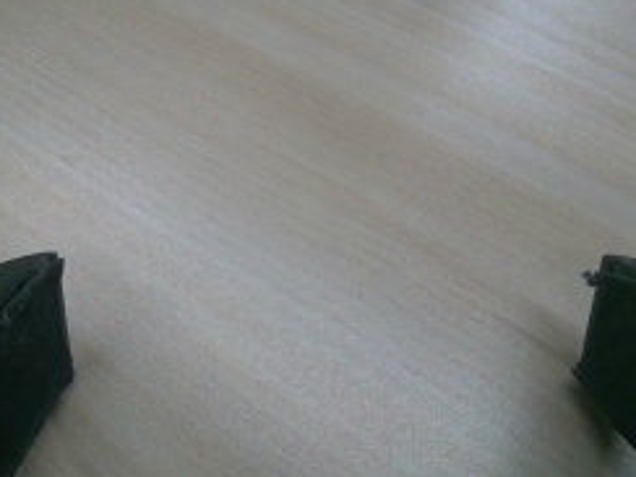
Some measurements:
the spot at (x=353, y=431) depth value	10 centimeters
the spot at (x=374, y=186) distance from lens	12 centimeters
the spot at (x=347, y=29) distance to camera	14 centimeters
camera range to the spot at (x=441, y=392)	10 centimeters
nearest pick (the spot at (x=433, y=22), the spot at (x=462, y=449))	the spot at (x=462, y=449)
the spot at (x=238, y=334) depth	10 centimeters
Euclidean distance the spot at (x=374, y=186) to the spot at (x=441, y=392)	4 centimeters
